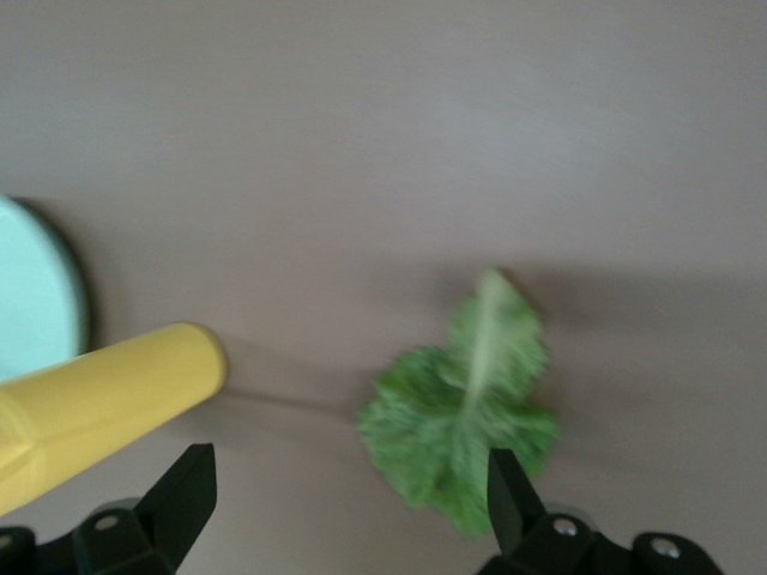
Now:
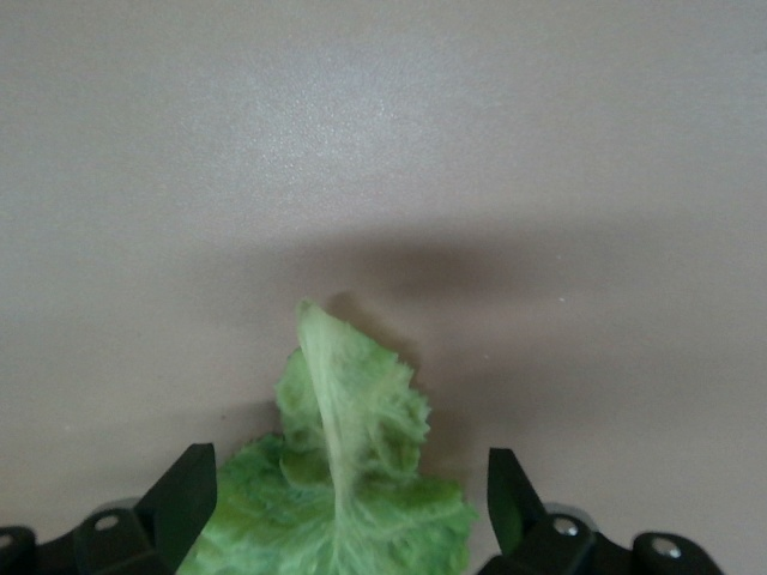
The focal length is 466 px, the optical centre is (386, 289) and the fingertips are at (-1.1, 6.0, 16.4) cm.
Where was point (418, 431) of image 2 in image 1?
[534, 368]
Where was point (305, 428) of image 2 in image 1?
[461, 346]
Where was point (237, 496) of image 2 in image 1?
[404, 378]
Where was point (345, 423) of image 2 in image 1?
[491, 347]
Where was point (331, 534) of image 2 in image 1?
[459, 417]
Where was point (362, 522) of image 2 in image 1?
[482, 415]
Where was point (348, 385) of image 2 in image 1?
[500, 323]
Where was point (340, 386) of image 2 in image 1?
[495, 322]
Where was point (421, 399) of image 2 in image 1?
[541, 349]
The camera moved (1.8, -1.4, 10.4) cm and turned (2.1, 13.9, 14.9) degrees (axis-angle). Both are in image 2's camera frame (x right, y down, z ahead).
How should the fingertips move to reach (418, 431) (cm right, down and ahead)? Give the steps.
Same point in image 1: (534, 368)
Lens distortion: small
Without the rotation = (534, 368) rotated by (-2.1, -13.9, -14.9) degrees = (434, 356)
Disparity in y = 356 − 431 = -75 px
Pixels from centre = 356 − 289 = 67 px
Depth = (focal length × move down − pixels from centre × move ahead) ÷ disparity = (466 × (-1.4) − 67 × 10.4) ÷ (-75) = (-652.4 − 696.8) ÷ (-75) = -1349.2 ÷ (-75) = 18.0 cm
Right of the camera = (x − centre x) × depth ÷ focal length = (418 − 386) × 18.0 ÷ 466 = 1.2 cm
Down from the camera = (y − centre y) × depth ÷ focal length = (431 − 289) × 18.0 ÷ 466 = 5.5 cm
Offset = (right, down, depth) − fingertips = (1.2, 5.5, 18.0) − (-1.1, 6.0, 16.4) = (2.3, -0.5, 1.6) cm
Would closing now pinch that exact spot? no
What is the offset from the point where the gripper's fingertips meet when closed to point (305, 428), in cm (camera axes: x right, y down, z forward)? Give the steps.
Same point in image 1: (461, 346)
Lens distortion: small
Without the rotation = (461, 346) rotated by (-2.1, -13.9, -14.9) degrees = (363, 356)
Disparity in y = 356 − 428 = -72 px
Pixels from centre = 356 − 289 = 67 px
Depth = (focal length × move down − pixels from centre × move ahead) ÷ disparity = (466 × (-1.4) − 67 × 10.4) ÷ (-72) = (-652.4 − 696.8) ÷ (-72) = -1349.2 ÷ (-72) = 18.7 cm
Right of the camera = (x − centre x) × depth ÷ focal length = (305 − 386) × 18.7 ÷ 466 = -3.3 cm
Down from the camera = (y − centre y) × depth ÷ focal length = (428 − 289) × 18.7 ÷ 466 = 5.6 cm
Offset = (right, down, depth) − fingertips = (-3.3, 5.6, 18.7) − (-1.1, 6.0, 16.4) = (-2.2, -0.4, 2.3) cm
Would closing now pinch that exact spot? no
